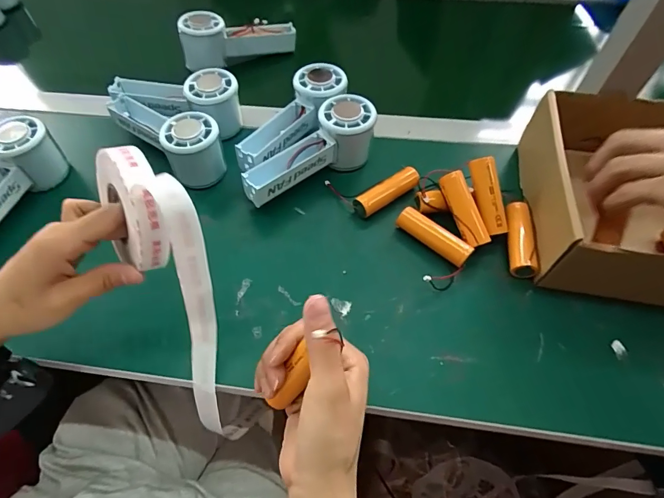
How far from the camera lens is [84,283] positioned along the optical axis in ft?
0.823

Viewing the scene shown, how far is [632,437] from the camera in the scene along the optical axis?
1.008 feet

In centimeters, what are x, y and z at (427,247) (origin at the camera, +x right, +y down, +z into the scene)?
(8.9, -0.2, 38.6)

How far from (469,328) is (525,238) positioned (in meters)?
0.101

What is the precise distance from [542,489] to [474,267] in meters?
0.556

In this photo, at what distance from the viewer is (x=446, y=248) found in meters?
0.370

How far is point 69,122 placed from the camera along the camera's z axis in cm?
49.2

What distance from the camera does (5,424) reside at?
25.8 centimetres

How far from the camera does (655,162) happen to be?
0.311 meters

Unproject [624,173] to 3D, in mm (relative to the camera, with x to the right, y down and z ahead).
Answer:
(221, -58, 325)

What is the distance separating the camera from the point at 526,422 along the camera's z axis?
0.309m

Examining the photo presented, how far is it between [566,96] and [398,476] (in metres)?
0.641

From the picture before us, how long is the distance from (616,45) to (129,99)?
48.8cm

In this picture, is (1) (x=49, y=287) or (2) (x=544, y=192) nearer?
(1) (x=49, y=287)

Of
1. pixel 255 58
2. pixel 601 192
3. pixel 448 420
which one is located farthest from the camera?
pixel 255 58

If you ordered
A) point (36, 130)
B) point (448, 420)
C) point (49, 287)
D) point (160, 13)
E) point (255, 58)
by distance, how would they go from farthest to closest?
point (160, 13)
point (255, 58)
point (36, 130)
point (448, 420)
point (49, 287)

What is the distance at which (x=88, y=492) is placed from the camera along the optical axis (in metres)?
0.354

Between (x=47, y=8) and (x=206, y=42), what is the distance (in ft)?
1.600

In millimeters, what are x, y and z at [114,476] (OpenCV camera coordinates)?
(-213, 222, 376)

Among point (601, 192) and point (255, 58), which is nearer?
point (601, 192)

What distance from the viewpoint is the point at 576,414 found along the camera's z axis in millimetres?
314

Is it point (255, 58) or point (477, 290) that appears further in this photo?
point (255, 58)

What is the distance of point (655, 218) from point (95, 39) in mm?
974
